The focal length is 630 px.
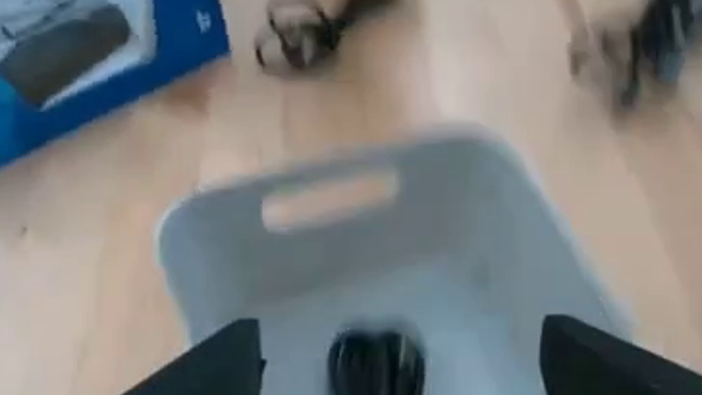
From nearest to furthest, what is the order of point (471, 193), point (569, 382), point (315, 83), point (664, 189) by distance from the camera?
point (569, 382)
point (471, 193)
point (664, 189)
point (315, 83)

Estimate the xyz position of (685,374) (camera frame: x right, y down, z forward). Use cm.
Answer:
(4.5, 2.4, 8.2)

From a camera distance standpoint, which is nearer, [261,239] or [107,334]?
[261,239]

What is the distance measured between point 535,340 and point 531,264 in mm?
34

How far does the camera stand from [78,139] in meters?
0.378

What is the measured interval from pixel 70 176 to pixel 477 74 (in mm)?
251

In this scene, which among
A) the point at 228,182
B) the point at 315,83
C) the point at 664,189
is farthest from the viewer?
the point at 315,83

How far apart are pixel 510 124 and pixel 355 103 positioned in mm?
93

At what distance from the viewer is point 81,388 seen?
0.272 meters

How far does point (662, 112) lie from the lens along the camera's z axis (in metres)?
0.367

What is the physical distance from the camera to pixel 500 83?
1.281ft

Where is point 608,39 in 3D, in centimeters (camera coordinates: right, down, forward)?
(16.7, -10.2, 41.3)

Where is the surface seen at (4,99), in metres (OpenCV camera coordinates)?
(-0.190, -0.054, 0.347)

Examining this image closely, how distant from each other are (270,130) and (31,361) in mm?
178

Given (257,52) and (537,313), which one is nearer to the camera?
(537,313)

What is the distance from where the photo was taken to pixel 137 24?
1.247 feet

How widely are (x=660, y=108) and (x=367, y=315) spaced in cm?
21.8

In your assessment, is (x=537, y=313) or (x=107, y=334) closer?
(x=537, y=313)

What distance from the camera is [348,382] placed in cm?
25.3

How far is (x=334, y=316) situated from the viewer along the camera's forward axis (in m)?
0.288

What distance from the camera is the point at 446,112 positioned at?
37.6 centimetres

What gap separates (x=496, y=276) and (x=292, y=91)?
18.5 cm

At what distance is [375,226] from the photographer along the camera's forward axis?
0.902 feet
